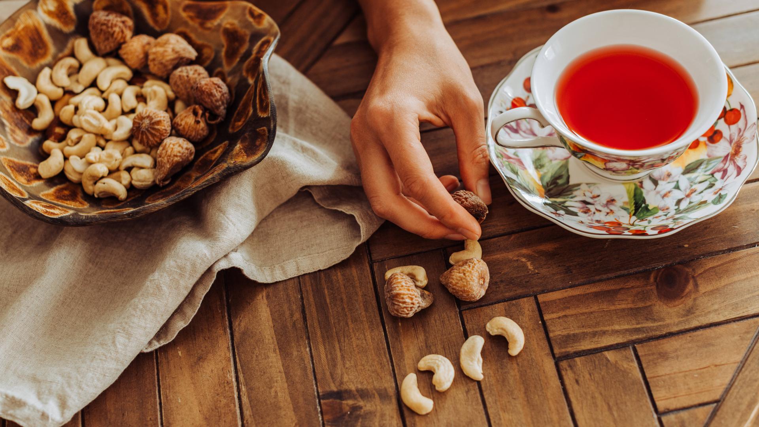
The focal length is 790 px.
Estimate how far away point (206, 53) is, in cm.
48.0
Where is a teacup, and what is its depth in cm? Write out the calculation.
Location: (620, 34)
Endpoints: (490, 123), (720, 61)
Size in the image = sqrt((720 - 490)**2 + (123 - 61)**2) = 238 px
Physical size ~ 11.8 cm
Distance = focal length * physical size / size in the image = 790 * 11.8 / 238 = 39.2 cm
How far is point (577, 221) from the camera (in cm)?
41.0
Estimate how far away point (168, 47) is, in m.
0.461
